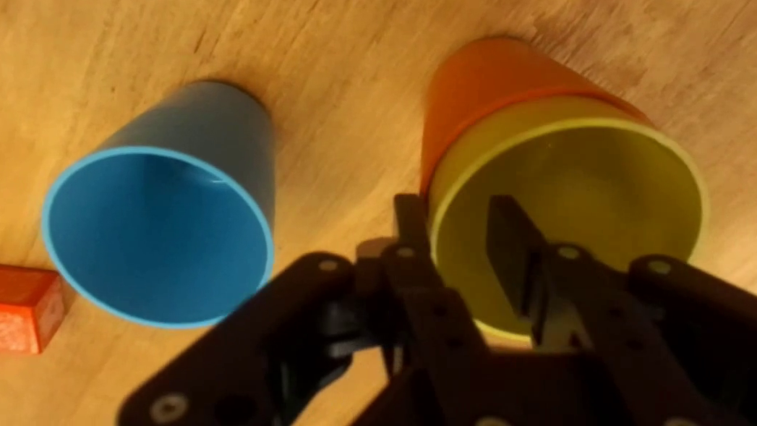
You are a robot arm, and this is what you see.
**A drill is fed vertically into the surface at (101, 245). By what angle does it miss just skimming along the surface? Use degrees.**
roughly 8 deg

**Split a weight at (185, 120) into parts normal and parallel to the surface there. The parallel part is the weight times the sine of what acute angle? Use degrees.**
roughly 81 deg

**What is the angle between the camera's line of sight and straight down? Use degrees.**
roughly 36 deg

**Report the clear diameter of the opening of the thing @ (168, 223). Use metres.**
roughly 0.072 m

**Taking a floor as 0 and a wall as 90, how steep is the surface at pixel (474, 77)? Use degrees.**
roughly 82 deg

